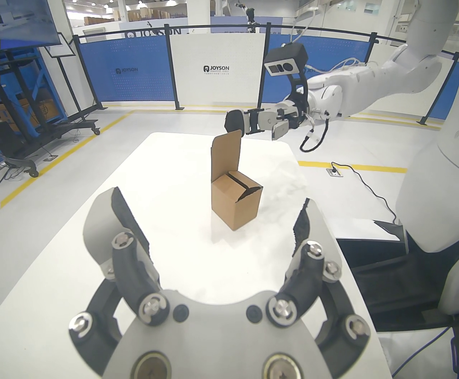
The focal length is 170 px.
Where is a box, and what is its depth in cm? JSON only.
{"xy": [236, 195], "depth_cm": 33.4}
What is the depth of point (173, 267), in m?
0.31
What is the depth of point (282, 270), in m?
0.31
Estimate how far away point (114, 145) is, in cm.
201.5
